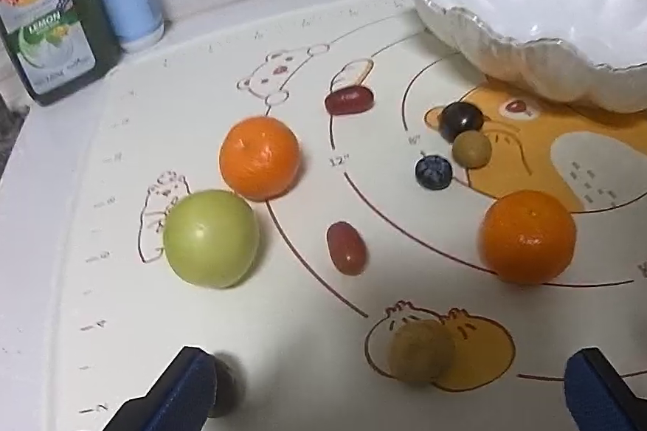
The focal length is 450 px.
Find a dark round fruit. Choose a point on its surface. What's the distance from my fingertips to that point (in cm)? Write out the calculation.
Where the fingertips would meet: pixel (388, 343), depth ≈ 13.1 cm
Dark round fruit: pixel (462, 115), depth ≈ 27.4 cm
Ahead = object depth - fingertip depth = 27.4 - 13.1 = 14.3 cm
Right of the fingertips ≈ 4.5 cm
Down from the fingertips ≈ -10.3 cm
Total distance = sqrt(ahead^2 + right^2 + down^2) = sqrt(14.3^2 + 4.5^2 + (-10.3)^2) = 18.2 cm
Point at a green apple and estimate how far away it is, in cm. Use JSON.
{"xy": [212, 228], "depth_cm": 19.6}
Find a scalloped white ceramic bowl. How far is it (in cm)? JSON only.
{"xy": [577, 29], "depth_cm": 38.3}
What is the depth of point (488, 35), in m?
0.258
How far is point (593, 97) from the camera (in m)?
0.269
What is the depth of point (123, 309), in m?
0.216
